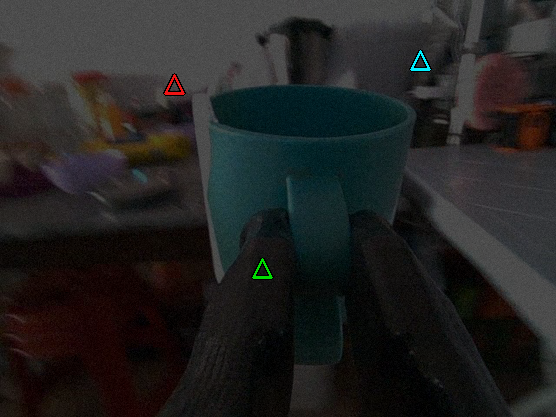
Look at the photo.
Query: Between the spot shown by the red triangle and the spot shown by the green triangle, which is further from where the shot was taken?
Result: The spot shown by the red triangle
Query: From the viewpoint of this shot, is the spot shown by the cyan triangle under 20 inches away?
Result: No
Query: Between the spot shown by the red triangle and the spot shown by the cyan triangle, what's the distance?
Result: 27.4 inches
